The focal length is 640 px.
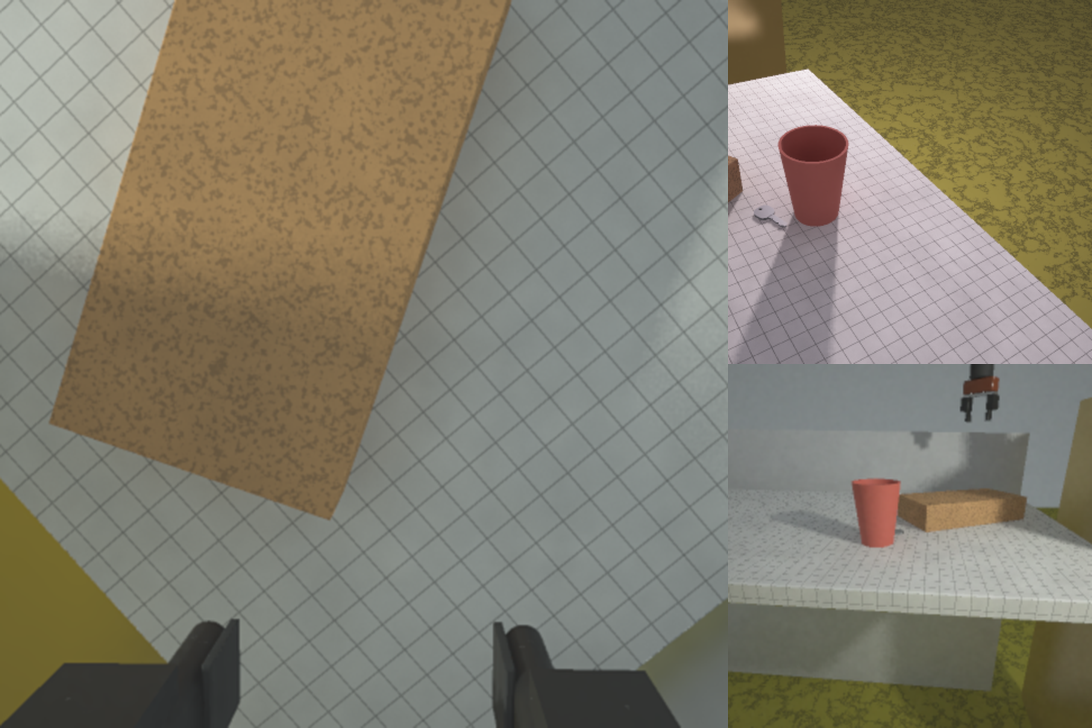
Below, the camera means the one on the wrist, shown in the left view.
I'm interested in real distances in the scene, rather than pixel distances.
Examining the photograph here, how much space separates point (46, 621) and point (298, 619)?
0.853 feet

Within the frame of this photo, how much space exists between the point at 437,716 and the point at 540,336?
21.4 cm

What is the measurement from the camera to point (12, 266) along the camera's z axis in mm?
350

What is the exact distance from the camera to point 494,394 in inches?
13.00

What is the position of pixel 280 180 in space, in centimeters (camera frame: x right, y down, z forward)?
(-3.5, -7.9, 28.0)

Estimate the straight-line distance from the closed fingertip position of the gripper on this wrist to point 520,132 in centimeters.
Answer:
27.2

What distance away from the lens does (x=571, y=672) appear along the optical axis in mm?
96

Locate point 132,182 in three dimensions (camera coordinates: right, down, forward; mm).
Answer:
(-100, -79, 287)

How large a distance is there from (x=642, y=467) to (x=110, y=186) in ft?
1.02

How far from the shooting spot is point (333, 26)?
0.27 meters

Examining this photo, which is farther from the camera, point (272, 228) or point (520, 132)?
point (520, 132)

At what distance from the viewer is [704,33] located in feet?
1.00

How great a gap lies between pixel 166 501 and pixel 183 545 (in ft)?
0.08

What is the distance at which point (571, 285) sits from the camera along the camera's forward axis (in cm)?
32.2

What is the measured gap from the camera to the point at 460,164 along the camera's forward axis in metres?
0.32

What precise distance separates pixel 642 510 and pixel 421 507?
4.58 inches

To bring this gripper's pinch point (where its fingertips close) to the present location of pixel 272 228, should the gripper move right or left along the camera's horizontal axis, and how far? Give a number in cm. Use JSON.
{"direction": "left", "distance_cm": 4.0}

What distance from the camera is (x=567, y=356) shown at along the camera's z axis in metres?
0.33

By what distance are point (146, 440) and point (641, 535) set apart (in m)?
0.25

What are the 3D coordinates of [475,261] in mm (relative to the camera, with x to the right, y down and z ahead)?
(57, -52, 326)

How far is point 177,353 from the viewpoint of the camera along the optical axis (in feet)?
0.95
